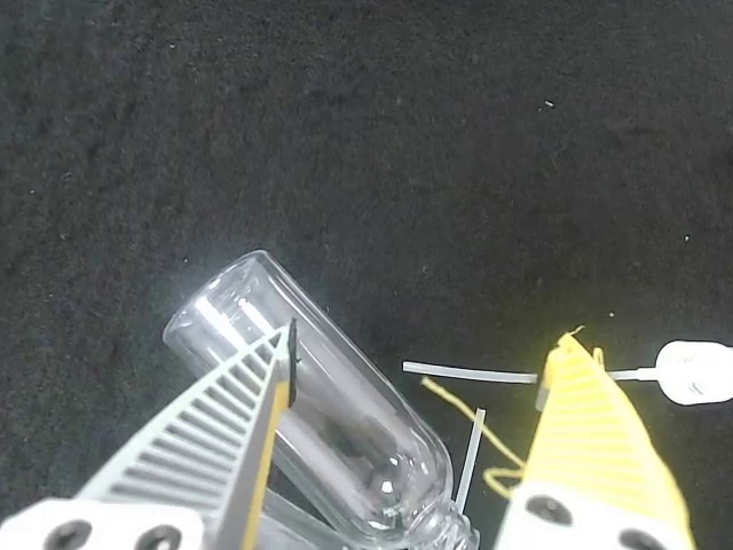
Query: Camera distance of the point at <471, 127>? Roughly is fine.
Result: 9 in.
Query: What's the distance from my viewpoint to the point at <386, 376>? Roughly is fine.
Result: 7 in.
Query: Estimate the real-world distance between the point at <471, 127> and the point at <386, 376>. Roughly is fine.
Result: 4 in.
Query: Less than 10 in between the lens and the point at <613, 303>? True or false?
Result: True.
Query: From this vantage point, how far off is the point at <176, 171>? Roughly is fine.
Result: 8 in.
